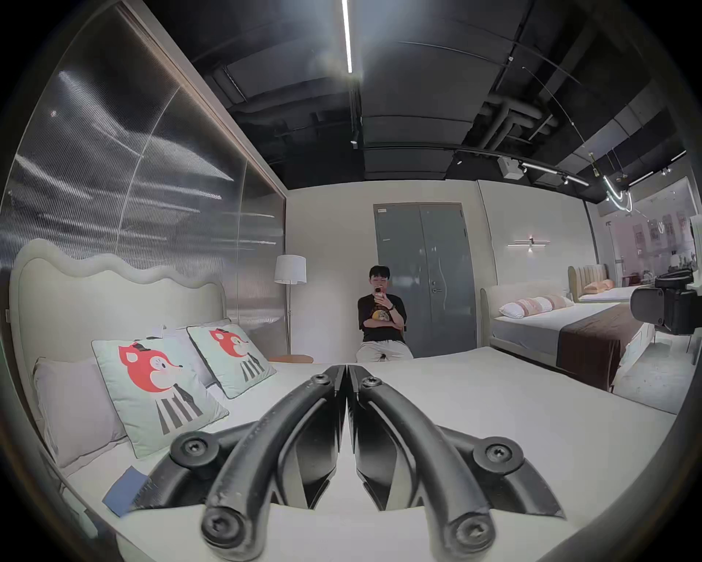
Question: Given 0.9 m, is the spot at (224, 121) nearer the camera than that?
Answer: No.

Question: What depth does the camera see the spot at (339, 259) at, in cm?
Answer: Somewhere near 294.8 cm.

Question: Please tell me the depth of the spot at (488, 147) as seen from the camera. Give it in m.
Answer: The depth is 2.752 m.

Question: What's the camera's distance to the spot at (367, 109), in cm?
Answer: Close to 164.5 cm.

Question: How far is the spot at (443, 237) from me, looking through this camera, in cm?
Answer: The spot at (443, 237) sits about 288.2 cm away.

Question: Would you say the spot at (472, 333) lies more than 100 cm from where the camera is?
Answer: Yes.

